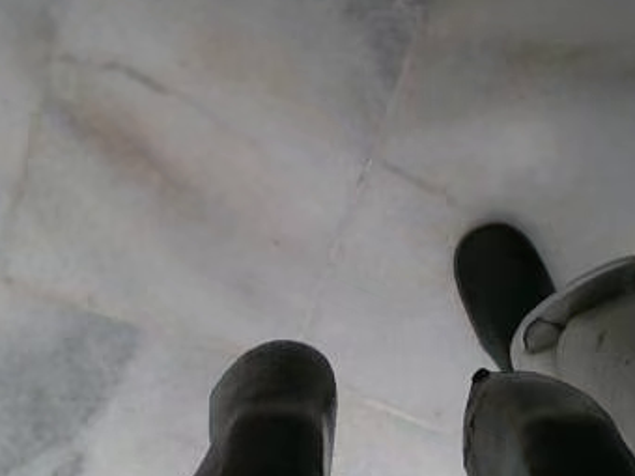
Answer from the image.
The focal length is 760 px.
(1) Range to the spot at pixel 555,456? Report lengths in inches.
Solution: Approx. 3 in.
(2) The spot at pixel 314,98 is how far from the camera? Report lengths in inches.
Solution: Approx. 24 in.
(3) How far back from the lens is the spot at pixel 395,163? Report lengths in inches.
Solution: Approx. 24 in.
(4) How far off is the spot at pixel 204,142 from whoever took this picture? Report lengths in inches.
Solution: Approx. 25 in.
(5) what is distance of the spot at pixel 96,55 to the camera
Report lengths in inches.
Solution: Approx. 25 in.
(6) From this vantage point, how far off is the spot at pixel 157,40? Report lengths in inches.
Solution: Approx. 25 in.
(7) Find the distance between the spot at pixel 116,363 and the camera. Report lengths in inches.
Solution: Approx. 26 in.
(8) Tell me the distance between the spot at pixel 96,55 and the spot at pixel 116,363. Report lengths in inches.
Solution: Approx. 10 in.
